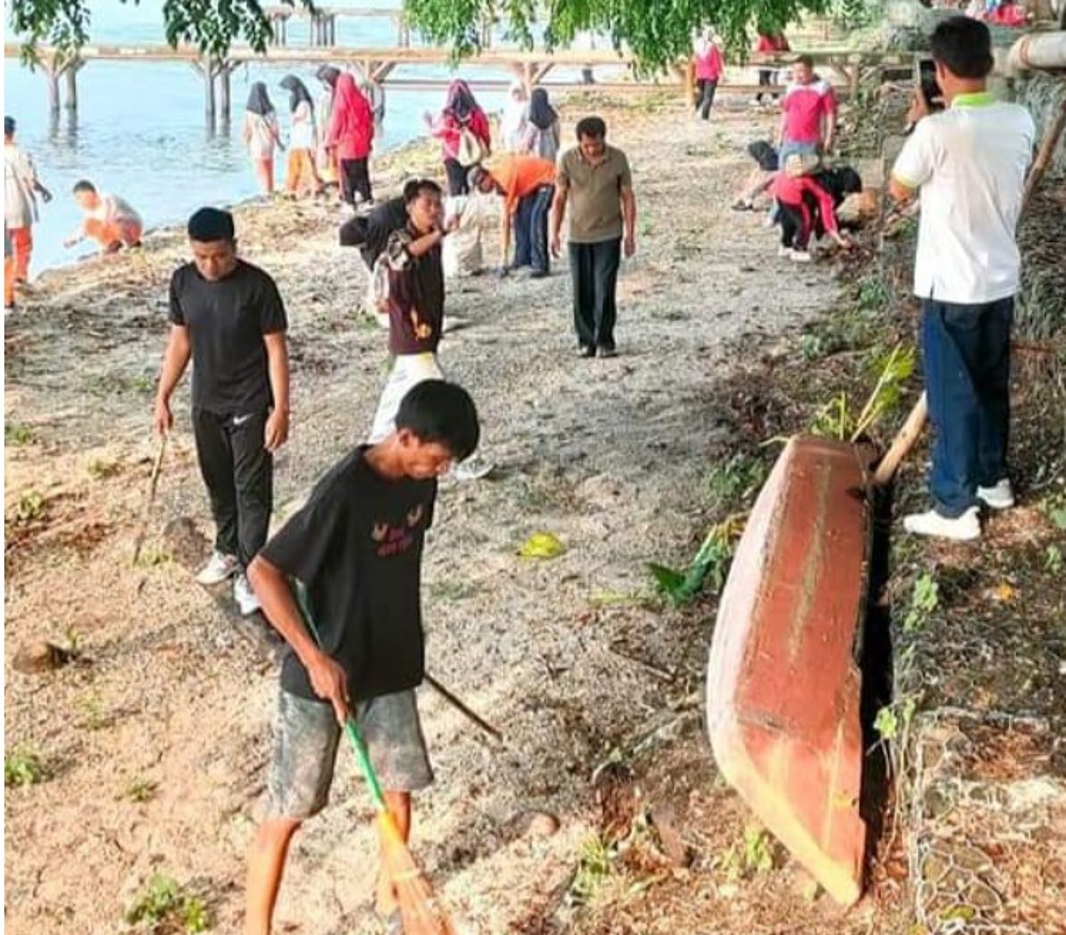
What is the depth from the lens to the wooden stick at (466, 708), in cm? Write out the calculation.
Opposite edges: (424, 675), (502, 741)
Actual size across the view ≈ 34.6 cm
Size in pixels = √((502 − 424)² + (741 − 675)²) = 102 px
Focal length ≈ 1490 px
Depth = focal length × actual size / size in pixels = 1490 × 34.6 / 102 = 505.4 cm
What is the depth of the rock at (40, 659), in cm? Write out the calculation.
Opposite edges: (12, 662), (75, 654)
Actual size across the view ≈ 24.8 cm
Size in pixels = √((75 − 12)² + (662 − 654)²) = 64 px
Depth = focal length × actual size / size in pixels = 1490 × 24.8 / 64 = 577.4 cm
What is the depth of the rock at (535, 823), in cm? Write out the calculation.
Opposite edges: (510, 823), (560, 823)
Actual size across the view ≈ 15.2 cm
Size in pixels = 560 − 510 = 50 px
Depth = focal length × actual size / size in pixels = 1490 × 15.2 / 50 = 453.0 cm
